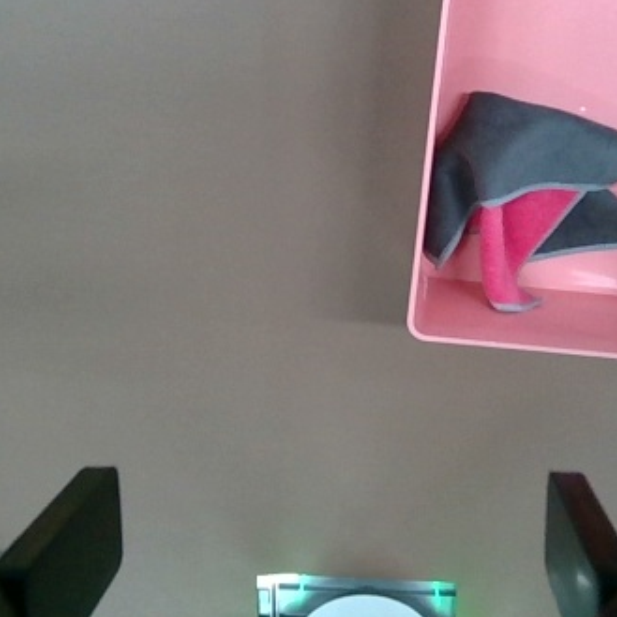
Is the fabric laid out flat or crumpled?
Loosely crumpled
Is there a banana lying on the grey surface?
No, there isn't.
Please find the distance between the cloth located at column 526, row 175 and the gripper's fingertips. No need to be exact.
Approximately 420 millimeters
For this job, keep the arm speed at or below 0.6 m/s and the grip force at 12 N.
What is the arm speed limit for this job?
0.6 m/s
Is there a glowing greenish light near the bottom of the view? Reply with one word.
Yes
